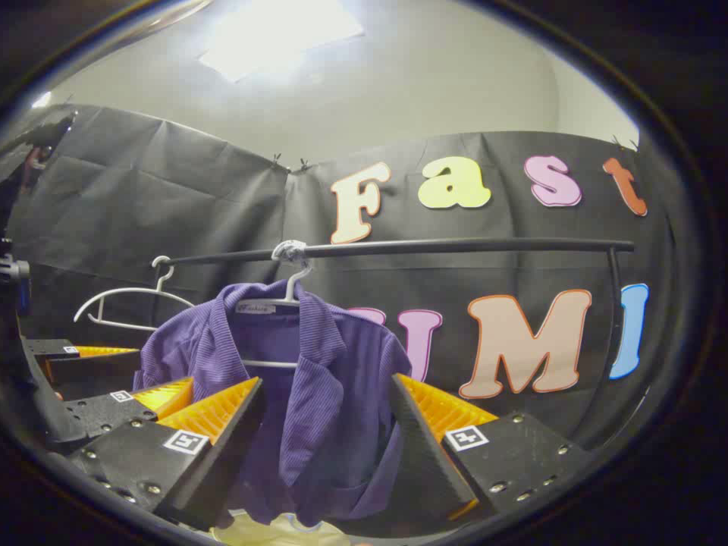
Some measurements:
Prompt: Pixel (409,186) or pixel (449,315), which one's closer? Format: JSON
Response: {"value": "pixel (449,315)"}

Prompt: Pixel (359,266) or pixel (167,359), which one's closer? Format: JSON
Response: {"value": "pixel (167,359)"}

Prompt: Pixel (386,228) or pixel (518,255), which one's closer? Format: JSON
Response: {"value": "pixel (518,255)"}

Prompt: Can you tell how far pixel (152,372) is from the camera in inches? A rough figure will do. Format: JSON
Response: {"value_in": 7}

